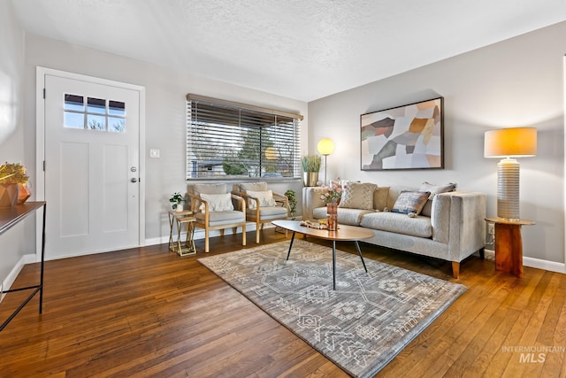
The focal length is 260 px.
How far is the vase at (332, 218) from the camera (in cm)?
263.7
